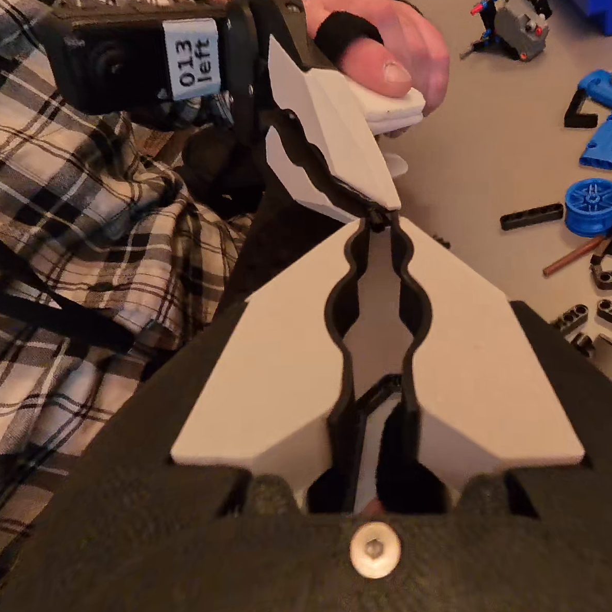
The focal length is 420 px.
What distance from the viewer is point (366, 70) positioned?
0.170 metres

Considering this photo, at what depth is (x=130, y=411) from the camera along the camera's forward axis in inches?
3.10

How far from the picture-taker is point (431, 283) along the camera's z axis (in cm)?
9.6

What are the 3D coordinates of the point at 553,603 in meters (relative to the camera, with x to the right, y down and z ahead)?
(0.027, 0.032, 0.045)

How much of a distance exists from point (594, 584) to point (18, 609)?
0.065m

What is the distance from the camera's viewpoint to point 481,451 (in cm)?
6.3

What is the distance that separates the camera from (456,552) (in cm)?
5.0

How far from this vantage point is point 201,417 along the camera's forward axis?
7.6 cm

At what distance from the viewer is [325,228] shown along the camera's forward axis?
30.9cm

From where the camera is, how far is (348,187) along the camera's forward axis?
15.7 cm

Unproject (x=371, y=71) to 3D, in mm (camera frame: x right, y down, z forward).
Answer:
(30, -103, 169)

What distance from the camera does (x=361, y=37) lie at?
0.172 metres

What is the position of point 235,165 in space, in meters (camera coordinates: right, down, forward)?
(-0.099, -0.219, 0.647)
